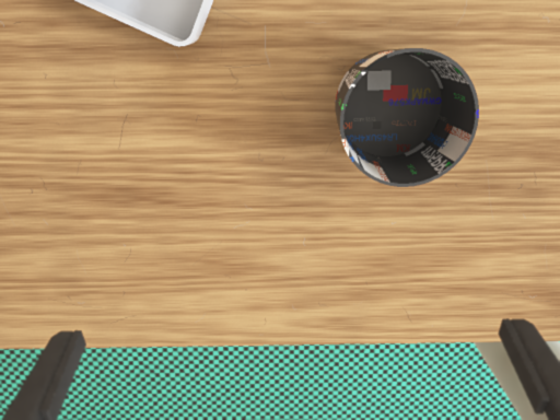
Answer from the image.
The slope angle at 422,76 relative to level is 0 deg.
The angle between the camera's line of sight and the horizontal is 70 deg.
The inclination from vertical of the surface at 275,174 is 90 deg.
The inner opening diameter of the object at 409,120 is 53 mm.
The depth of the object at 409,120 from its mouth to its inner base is 36 mm.
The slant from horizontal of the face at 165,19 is 0 deg.
